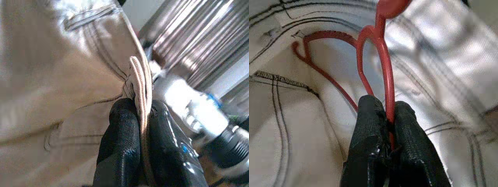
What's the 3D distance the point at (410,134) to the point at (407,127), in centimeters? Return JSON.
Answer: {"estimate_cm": 0.4}
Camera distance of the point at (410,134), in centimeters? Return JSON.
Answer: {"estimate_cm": 6.6}
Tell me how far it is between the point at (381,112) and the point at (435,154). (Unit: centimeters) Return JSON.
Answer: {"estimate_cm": 2.9}
